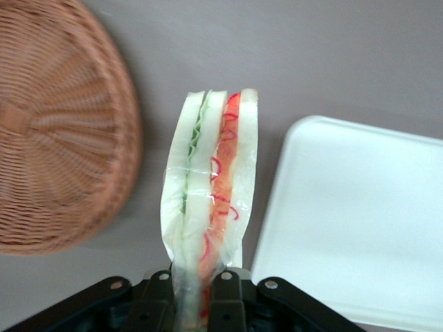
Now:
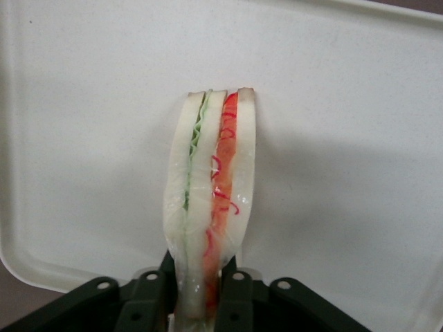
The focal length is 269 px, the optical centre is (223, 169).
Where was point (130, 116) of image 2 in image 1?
[350, 203]
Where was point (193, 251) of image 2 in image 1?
moved
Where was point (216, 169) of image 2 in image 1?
moved
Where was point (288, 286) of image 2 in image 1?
on the gripper
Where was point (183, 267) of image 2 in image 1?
moved
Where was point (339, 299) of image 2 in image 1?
out of view
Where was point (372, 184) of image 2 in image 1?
out of view
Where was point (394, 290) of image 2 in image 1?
out of view
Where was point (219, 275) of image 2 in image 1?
on the gripper
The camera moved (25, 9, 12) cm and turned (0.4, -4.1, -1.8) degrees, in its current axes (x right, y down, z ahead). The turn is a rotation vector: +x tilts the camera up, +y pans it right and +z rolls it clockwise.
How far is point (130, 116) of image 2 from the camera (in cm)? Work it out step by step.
In image 1: (350, 203)
Lens distortion: small
Corrected for the turn = (350, 203) rotated by (-0.4, 4.1, 1.8) degrees = (373, 211)
Shift in x = 373 - 130 = 243 px
Pixels from centre = 373 - 223 = 150 px
Depth = (focal length * move right - pixels from centre * move ahead) / shift = (269 * 25 - 150 * 12) / 243 = (6725 - 1800) / 243 = 4925 / 243 = 20.3 cm
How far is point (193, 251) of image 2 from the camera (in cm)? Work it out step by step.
In image 1: it moved, so can't triangulate
Depth by eye: about 12.4 cm
